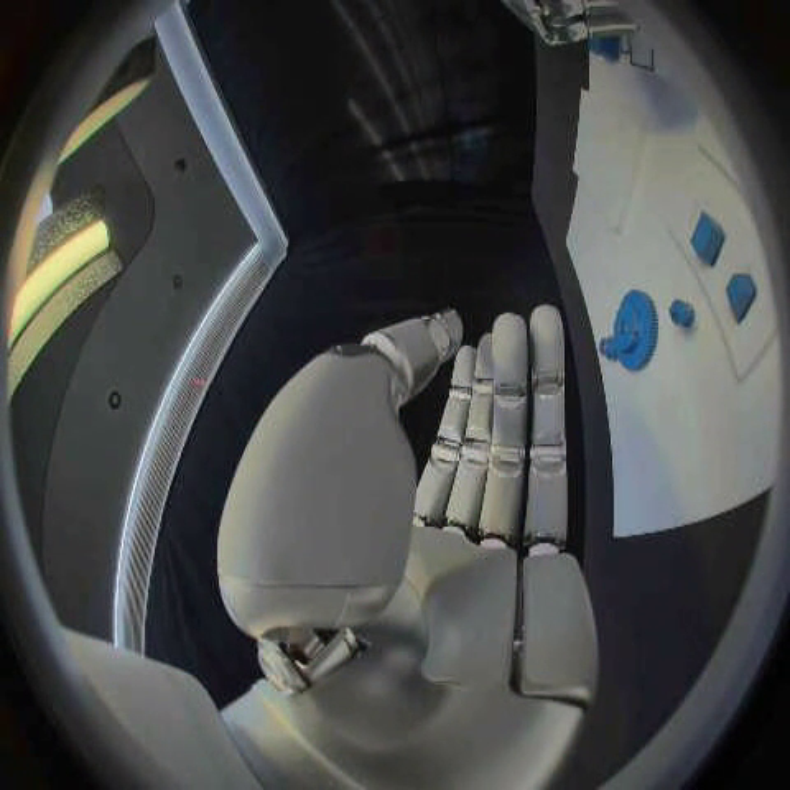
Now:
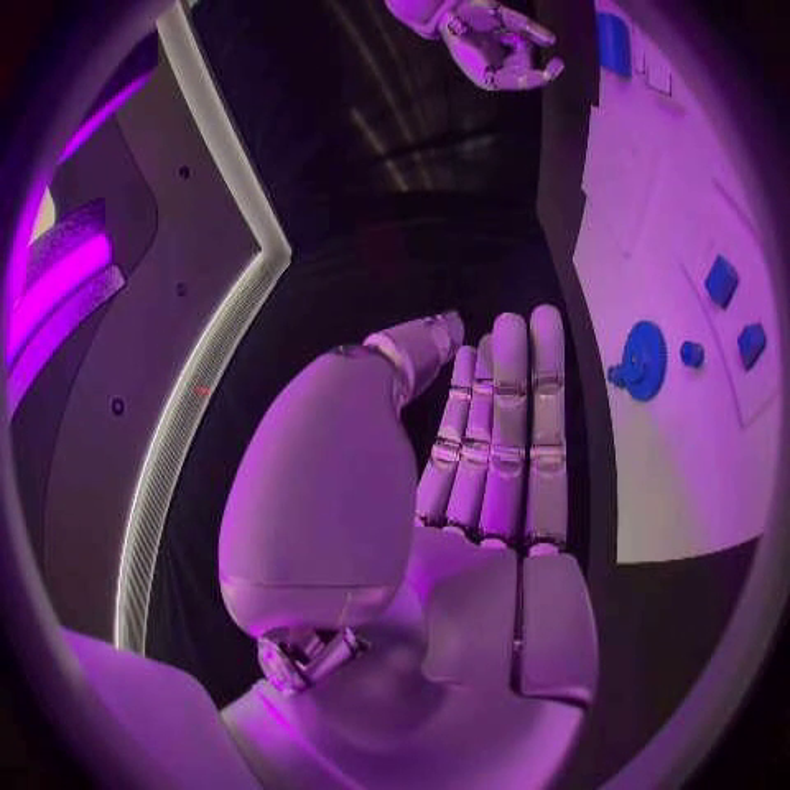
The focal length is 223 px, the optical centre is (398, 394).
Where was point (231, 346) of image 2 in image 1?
[228, 338]
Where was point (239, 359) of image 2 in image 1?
[236, 351]
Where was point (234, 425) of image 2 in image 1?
[231, 416]
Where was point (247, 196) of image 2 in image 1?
[244, 189]
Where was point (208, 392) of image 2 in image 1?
[205, 384]
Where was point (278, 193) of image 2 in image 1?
[276, 185]
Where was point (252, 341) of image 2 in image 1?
[249, 333]
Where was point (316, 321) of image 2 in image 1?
[313, 311]
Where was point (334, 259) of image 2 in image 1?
[332, 250]
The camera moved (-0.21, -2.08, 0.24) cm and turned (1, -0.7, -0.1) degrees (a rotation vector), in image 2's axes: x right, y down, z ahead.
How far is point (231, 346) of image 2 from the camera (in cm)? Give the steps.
Match in image 1: (228, 338)
Lens distortion: too large to triangulate
Depth: about 117.4 cm
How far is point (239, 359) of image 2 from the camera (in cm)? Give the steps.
Match in image 1: (236, 351)
Lens distortion: too large to triangulate
Depth: about 112.5 cm
